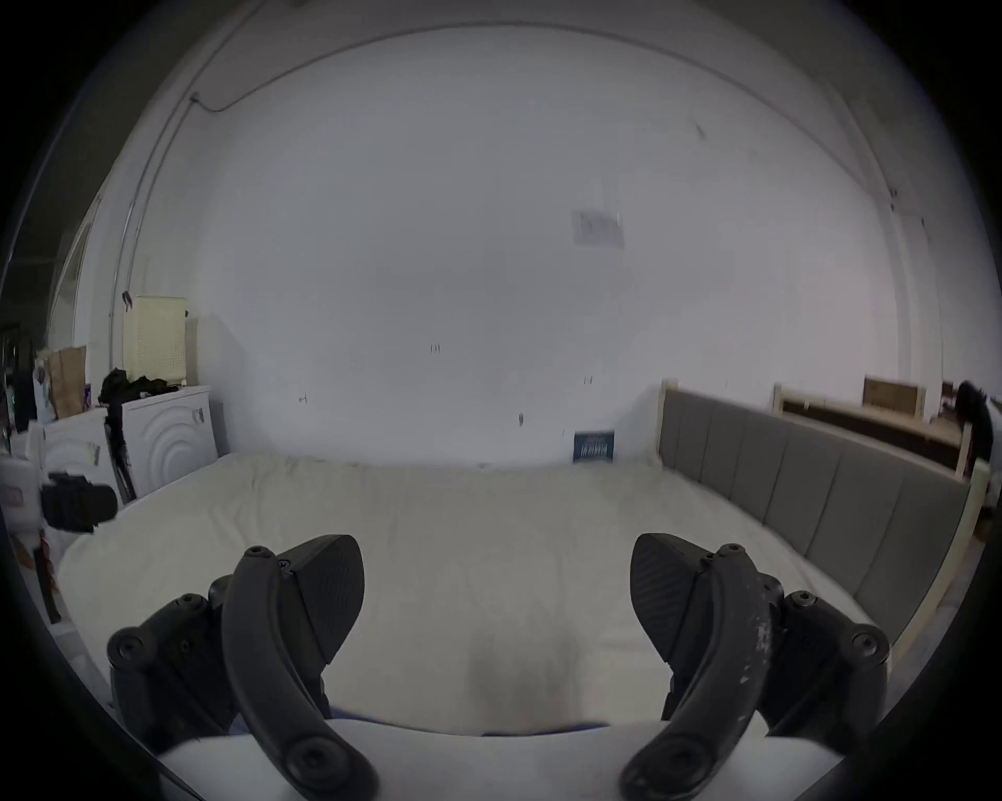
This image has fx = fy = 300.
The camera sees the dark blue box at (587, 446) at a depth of 118.6 cm.
